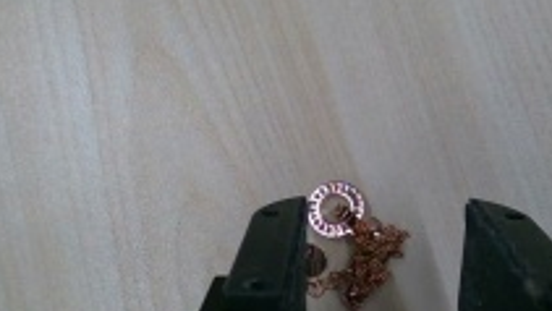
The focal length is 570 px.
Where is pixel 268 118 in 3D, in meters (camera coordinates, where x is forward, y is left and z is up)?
(0.131, 0.001, 0.008)

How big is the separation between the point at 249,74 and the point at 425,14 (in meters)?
0.04

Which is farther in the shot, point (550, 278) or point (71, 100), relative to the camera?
point (71, 100)

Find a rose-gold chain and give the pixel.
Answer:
(359, 252)

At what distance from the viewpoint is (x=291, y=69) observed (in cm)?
13.3

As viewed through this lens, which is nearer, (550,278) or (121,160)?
(550,278)

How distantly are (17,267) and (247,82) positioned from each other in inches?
2.61

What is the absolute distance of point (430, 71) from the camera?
0.425 feet

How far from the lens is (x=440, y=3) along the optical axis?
0.13m

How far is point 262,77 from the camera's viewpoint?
13.3 cm

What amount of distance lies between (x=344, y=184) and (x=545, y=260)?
0.192 feet

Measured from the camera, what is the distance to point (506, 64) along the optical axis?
0.13m

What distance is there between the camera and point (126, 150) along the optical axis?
0.438 feet

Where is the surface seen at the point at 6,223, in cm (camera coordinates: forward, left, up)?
(13.3, 6.0, -1.6)

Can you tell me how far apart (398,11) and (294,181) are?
0.05 meters

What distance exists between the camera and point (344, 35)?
0.13m

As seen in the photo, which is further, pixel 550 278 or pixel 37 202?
pixel 37 202

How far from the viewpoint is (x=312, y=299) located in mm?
123
